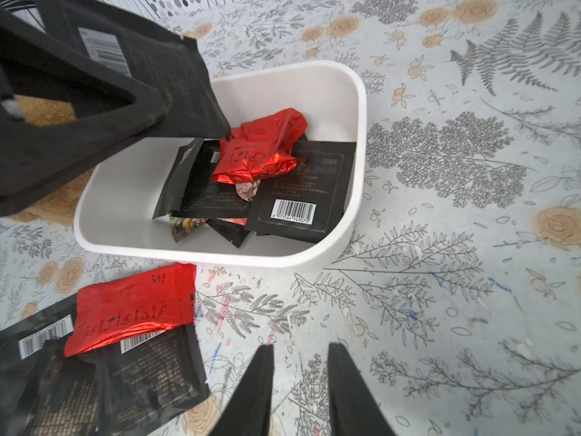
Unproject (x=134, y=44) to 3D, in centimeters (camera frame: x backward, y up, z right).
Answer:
(-15.0, 9.7, -9.3)

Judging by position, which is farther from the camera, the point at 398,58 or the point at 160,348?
the point at 398,58

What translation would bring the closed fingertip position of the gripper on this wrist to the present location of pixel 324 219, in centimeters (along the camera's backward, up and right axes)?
(-9.0, 5.0, 2.1)

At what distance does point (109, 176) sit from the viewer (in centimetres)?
24.3

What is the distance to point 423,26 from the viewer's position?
271mm

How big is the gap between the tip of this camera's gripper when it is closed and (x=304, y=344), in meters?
0.09

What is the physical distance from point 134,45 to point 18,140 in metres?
0.10

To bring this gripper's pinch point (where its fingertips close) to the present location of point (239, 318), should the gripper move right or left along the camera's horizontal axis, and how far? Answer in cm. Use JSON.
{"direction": "left", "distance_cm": 4.6}

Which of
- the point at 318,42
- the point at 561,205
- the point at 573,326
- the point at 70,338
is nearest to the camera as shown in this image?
the point at 573,326

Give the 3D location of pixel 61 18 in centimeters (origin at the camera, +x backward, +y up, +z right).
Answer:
(-12.5, 9.2, -11.3)

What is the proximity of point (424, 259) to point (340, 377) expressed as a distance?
13.3 centimetres

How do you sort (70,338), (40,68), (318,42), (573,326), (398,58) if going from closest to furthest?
(40,68) → (573,326) → (70,338) → (398,58) → (318,42)

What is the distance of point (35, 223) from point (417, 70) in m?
0.52

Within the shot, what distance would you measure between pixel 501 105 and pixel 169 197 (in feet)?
1.01

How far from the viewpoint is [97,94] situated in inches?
4.87

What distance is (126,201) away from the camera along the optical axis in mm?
257

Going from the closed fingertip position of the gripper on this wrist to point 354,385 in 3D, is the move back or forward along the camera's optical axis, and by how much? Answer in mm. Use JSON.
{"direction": "back", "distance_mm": 25}

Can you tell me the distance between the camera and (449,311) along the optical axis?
0.16 meters

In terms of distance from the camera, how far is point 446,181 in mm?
194

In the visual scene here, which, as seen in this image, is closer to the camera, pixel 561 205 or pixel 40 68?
pixel 40 68

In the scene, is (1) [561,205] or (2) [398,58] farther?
(2) [398,58]

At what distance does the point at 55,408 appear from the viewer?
187mm

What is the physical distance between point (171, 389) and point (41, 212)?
232mm

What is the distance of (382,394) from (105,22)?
10.39 inches

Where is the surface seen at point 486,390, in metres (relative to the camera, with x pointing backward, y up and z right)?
(-0.138, -0.094, 0.115)

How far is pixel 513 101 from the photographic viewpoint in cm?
20.2

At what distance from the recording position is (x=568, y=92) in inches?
7.49
